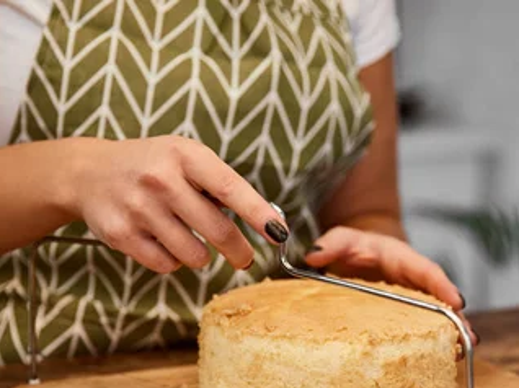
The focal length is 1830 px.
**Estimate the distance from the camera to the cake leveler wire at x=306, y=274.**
46 inches

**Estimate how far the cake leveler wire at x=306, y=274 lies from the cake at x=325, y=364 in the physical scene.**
3 inches

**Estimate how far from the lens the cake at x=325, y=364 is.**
47 inches

